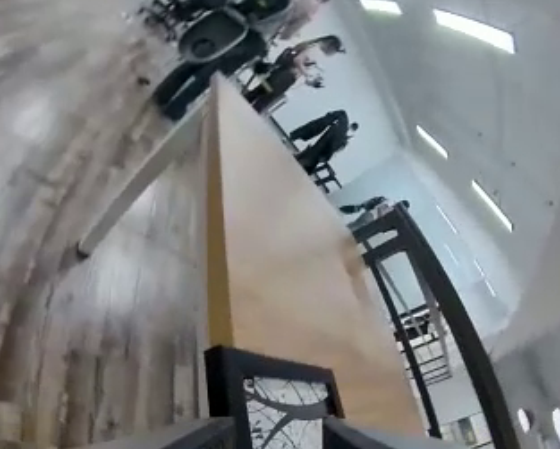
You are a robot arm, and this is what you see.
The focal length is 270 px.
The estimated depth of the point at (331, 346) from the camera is 338 millimeters.
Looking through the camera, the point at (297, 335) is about 276 millimeters away.
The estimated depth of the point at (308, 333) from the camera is 300 millimeters.
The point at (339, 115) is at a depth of 2925 millimeters.
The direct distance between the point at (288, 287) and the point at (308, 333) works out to 62 millimeters.
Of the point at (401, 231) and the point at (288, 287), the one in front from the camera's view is the point at (288, 287).
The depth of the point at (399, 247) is 1174 millimeters.
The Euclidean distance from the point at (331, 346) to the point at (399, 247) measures 962 millimeters.
